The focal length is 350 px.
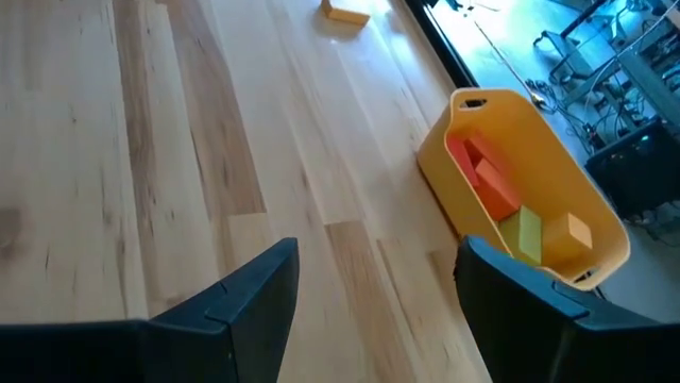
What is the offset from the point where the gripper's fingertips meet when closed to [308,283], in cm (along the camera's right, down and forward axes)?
(-3.9, 5.0, 15.0)

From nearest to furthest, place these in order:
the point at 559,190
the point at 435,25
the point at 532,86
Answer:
the point at 559,190, the point at 435,25, the point at 532,86

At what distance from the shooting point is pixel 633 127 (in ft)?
8.849

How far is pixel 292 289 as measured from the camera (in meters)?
0.097

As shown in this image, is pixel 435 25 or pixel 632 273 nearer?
pixel 435 25

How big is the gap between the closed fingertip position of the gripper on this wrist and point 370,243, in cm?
19.4

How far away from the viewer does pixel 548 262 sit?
34.9 centimetres

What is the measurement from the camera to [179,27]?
1.070 feet

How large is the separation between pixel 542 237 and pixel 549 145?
0.341 ft

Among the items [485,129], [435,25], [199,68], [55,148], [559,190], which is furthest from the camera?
[435,25]

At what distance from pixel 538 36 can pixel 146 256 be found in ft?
13.265

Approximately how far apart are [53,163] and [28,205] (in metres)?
0.032

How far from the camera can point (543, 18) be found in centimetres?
369.9

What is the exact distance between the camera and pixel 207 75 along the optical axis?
1.027ft

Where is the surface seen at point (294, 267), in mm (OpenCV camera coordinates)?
(-15, 21, 98)

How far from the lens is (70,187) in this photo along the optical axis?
0.721 feet

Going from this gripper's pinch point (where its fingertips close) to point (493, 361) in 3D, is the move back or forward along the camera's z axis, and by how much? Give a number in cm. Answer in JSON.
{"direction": "back", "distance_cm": 2.8}

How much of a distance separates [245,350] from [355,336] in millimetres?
205

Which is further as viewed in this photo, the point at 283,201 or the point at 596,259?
the point at 596,259

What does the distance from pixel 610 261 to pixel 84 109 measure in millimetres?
461

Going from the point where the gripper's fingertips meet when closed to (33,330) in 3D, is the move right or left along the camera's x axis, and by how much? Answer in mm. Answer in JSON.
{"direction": "left", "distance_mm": 43}

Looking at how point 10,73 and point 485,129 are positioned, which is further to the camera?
point 485,129

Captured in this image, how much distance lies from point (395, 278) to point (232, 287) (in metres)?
0.238

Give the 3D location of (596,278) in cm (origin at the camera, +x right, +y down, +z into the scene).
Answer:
(21.2, 7.3, 29.1)

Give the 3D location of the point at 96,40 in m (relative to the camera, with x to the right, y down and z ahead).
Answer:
(-0.205, -0.123, 0.279)

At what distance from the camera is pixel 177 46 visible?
314mm

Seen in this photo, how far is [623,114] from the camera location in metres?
2.797
